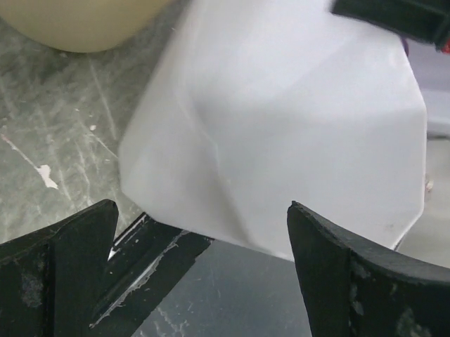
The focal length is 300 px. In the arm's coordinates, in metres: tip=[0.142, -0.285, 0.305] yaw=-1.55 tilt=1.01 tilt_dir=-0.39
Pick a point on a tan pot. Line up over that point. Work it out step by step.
Tan pot: at (82, 26)
Spot straight below the gripper: (89, 182)
Gap right in the image ≈ -0.030 m
Gap up in the image ≈ 0.152 m
Image right, in the arm's axes = (cos(yaw), sin(yaw)) = (cos(-1.55), sin(-1.55)) = (0.021, -1.000)
Image up, in the arm's axes = (-sin(yaw), cos(yaw)) = (1.000, 0.021)
Move = gap right × image right + gap up × image up = -0.030 × (0.021, -1.000) + 0.152 × (1.000, 0.021) = (0.151, 0.033) m
Target = tip + move = (0.142, -0.285) + (0.151, 0.033) = (0.293, -0.252) m
Length of the move = √(0.151² + 0.033²) = 0.155 m
Lined up before the move (within 0.02 m)? 0.155 ≥ 0.02, so no
